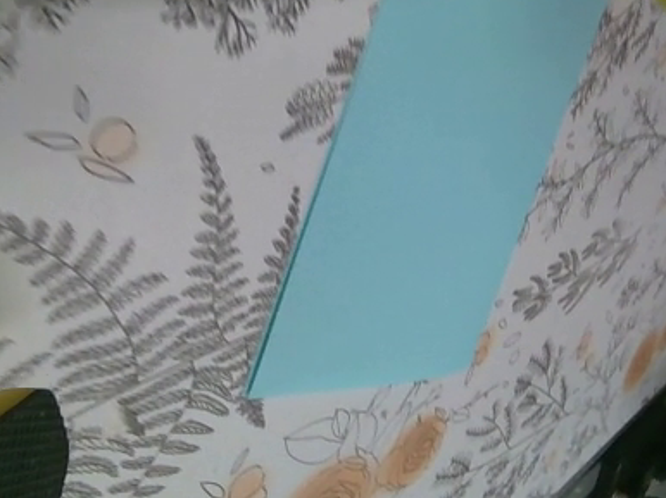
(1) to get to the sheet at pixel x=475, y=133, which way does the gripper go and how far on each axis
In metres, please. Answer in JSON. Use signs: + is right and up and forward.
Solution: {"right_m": 0.030, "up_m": 0.000, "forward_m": 0.100}
